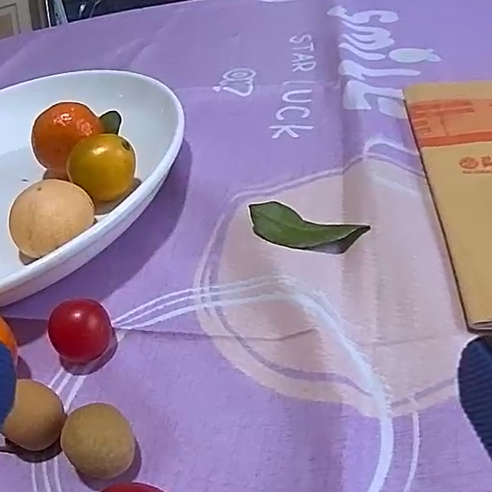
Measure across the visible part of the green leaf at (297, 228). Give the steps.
Actual size ≈ 5.5 cm
Edges: (249, 216), (353, 243)
Size in the image = √((353 - 249)² + (243 - 216)²) = 107 px
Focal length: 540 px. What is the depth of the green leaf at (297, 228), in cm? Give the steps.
Distance = focal length · actual size / size in the image = 540 · 5.5 / 107 = 27.8 cm
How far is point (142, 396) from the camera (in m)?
0.203
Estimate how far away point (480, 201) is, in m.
0.255
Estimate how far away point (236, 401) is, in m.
0.195
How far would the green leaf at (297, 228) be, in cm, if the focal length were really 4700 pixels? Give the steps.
Distance = focal length · actual size / size in the image = 4700 · 5.5 / 107 = 241.6 cm
